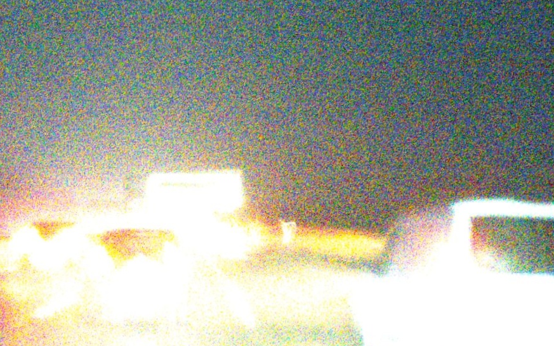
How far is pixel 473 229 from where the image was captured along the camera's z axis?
8.42 meters

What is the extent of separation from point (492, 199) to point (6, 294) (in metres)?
20.6

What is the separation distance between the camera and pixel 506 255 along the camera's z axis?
310 inches

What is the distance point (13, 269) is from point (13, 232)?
931 millimetres

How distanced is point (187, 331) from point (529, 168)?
282 inches

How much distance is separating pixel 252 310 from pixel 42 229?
9.15 metres

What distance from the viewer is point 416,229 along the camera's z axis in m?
10.6

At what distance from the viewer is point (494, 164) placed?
26.5ft

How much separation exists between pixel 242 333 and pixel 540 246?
7.27 metres

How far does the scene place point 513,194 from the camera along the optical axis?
314 inches

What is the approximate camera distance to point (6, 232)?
86.9 ft

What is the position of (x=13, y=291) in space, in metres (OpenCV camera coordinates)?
(-6.96, 2.97, 26.53)

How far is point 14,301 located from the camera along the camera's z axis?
26.5 meters

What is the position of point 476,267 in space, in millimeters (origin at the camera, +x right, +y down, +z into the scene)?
(1549, 710, 8108)

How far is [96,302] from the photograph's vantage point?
45.5ft

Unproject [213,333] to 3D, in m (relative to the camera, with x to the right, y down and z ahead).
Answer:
(-0.90, 2.19, 14.51)

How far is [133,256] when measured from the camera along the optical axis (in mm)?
14013
